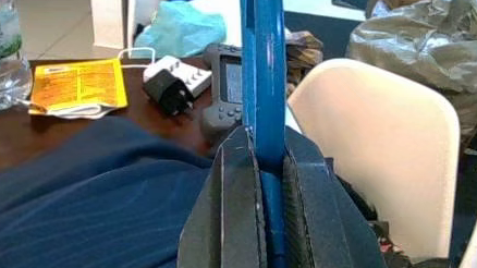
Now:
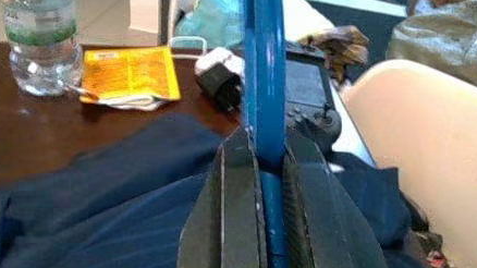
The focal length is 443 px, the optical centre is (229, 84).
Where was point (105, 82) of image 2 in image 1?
[54, 94]
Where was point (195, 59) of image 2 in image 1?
[143, 68]
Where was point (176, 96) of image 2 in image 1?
[124, 104]
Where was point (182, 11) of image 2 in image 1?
[140, 24]
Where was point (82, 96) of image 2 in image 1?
[30, 109]
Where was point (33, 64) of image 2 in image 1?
out of view
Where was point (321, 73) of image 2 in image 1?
hidden
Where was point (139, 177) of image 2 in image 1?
[68, 173]
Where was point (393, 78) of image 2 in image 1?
[335, 77]
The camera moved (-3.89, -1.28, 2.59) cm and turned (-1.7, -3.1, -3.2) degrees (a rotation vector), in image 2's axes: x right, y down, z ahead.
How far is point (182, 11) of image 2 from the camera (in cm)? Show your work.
Match in image 1: (140, 24)
Lens distortion: small
Corrected for the turn = (140, 24) rotated by (1.7, 3.1, 3.2) degrees = (168, 7)
Disparity in x = 168 − 182 = -14 px
Pixels from centre = 168 − 229 = -61 px
Depth = (focal length × move right − pixels from centre × move ahead) / disparity = (443 × (-3.89) − (-61) × 2.59) / (-14) = (-1723.27 − (-157.99)) / (-14) = -1565.28 / (-14) = 111.8 cm
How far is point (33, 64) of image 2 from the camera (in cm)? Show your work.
Match in image 1: out of view, so can't triangulate
Depth by eye ≈ 48.6 cm
